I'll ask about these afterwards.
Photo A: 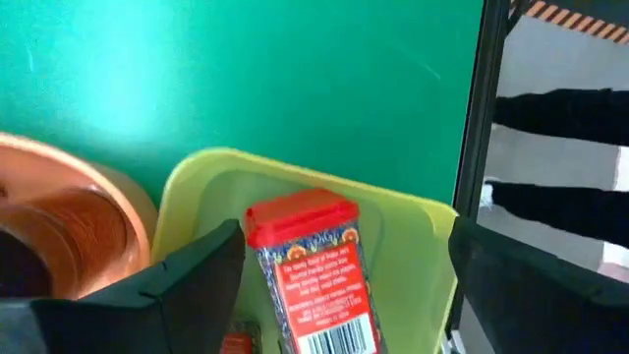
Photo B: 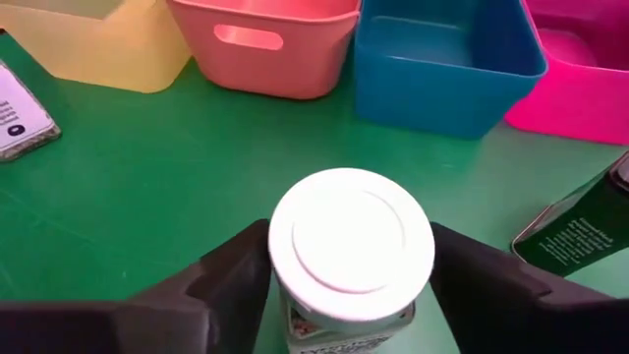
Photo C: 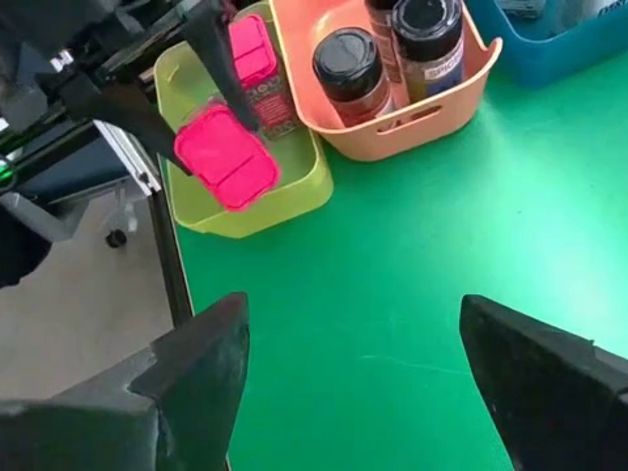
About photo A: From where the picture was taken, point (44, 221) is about 3.8 inches away.
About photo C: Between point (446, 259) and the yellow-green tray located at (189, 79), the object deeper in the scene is the yellow-green tray located at (189, 79).
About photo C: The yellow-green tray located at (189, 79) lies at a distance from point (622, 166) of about 15.0 inches.
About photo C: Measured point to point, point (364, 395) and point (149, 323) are 47.3 inches apart.
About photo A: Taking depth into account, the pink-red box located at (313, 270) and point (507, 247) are 2.8 inches apart.
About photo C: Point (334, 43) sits 11.0 inches from the camera.
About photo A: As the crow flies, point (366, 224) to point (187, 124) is 4.7 inches.
